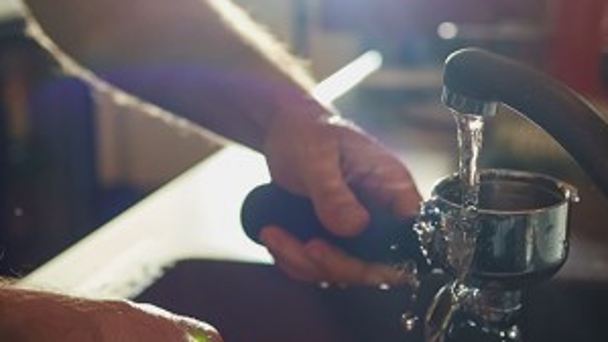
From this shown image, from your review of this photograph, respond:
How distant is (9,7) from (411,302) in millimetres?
2518

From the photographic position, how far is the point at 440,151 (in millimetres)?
1648

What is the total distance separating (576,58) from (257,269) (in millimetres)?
1005

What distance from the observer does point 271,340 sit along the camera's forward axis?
1194 mm

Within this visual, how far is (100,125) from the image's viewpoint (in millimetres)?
4877

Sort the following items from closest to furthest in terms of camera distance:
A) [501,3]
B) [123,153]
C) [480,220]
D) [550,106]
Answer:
[550,106] → [480,220] → [501,3] → [123,153]

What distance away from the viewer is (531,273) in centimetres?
73

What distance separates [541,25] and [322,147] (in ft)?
3.98

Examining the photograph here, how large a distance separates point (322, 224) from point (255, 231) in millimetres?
67

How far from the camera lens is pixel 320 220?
1.05 m

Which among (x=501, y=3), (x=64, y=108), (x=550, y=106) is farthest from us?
(x=64, y=108)

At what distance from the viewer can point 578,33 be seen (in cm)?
206

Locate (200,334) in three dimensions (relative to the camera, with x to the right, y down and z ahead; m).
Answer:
(-0.05, 0.08, 0.67)

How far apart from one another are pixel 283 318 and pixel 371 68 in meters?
1.00

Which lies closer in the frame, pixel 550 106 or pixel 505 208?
pixel 550 106

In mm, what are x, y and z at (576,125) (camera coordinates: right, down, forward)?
(106, -18, 556)

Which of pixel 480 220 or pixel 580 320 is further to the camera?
pixel 580 320

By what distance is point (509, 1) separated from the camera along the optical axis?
2.27 m

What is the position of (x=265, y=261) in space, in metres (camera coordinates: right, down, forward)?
(-0.03, 0.08, 1.18)

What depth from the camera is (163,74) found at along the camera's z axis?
1.34 m

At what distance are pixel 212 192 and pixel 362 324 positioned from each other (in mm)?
343

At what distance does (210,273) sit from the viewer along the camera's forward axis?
3.91 feet

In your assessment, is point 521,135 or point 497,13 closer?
point 521,135
